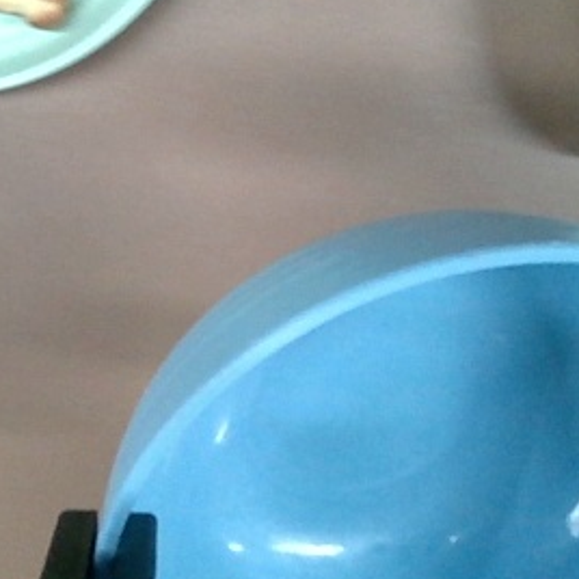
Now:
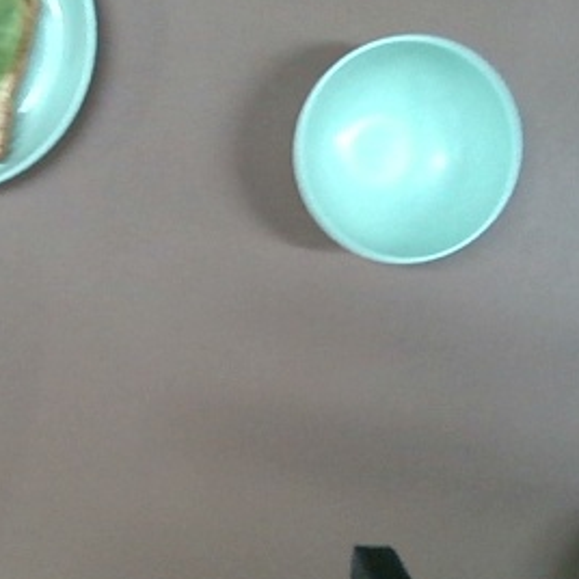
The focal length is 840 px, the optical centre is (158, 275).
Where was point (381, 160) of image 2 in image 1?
out of view
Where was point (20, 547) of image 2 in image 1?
out of view
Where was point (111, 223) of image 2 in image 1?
[253, 130]
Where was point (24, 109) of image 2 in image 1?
out of view
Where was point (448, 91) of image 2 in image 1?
out of view
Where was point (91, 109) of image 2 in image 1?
out of view
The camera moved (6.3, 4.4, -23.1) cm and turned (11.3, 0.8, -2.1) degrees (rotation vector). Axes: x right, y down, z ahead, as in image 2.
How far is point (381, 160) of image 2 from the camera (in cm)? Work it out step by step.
Match in image 1: out of view, so can't triangulate
Depth by eye ≈ 54.6 cm
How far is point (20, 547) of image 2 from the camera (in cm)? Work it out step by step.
Match in image 1: out of view, so can't triangulate
Depth by eye ≈ 57.7 cm
